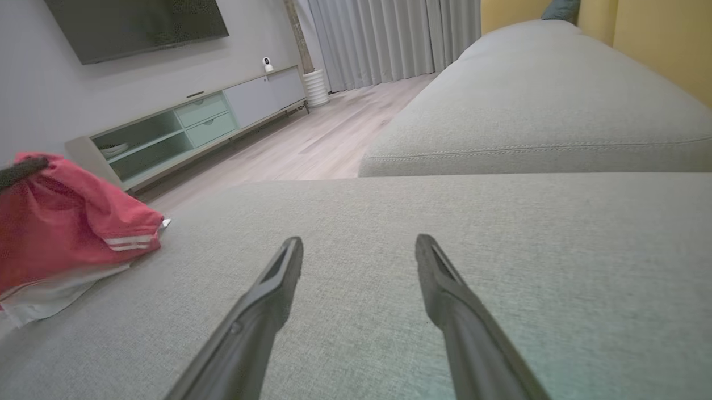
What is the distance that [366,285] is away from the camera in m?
0.183

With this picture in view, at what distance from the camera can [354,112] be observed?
8.591ft

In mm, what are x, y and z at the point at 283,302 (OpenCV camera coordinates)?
(-22, 31, 82)

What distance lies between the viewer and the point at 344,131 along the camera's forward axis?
82.10 inches

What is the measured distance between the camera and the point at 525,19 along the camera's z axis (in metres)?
2.052

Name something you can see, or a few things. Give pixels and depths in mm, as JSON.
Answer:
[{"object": "low TV cabinet", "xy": [196, 126], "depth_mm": 2074}, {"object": "garment", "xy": [59, 234], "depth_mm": 269}]

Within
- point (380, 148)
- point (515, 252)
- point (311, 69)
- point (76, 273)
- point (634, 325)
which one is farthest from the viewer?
point (311, 69)

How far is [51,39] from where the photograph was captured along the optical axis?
5.355 ft

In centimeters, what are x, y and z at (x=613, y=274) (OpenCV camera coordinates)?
(13.6, 3.9, 14.1)

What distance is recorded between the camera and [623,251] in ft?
0.505

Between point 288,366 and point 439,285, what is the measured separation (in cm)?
11.3

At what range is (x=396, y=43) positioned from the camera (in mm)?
3425

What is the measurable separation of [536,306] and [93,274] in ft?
1.318

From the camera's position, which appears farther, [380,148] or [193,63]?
[193,63]

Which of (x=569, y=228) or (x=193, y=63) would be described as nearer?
(x=569, y=228)

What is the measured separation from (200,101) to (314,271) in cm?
232.2

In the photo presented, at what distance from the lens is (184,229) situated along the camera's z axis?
36.9 cm

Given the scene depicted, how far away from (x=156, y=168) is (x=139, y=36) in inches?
38.36
